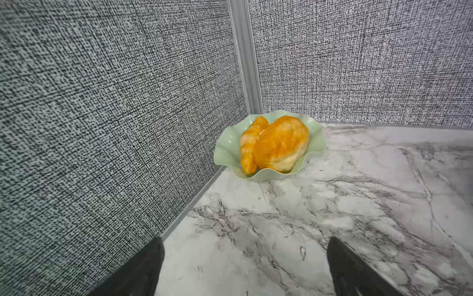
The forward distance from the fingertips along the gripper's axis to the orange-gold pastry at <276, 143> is 18 cm.
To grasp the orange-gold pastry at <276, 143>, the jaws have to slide right.
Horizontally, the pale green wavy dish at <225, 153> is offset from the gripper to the left.
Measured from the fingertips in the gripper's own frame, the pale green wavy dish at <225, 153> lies 3 cm to the left, 7 cm down and 24 cm forward.
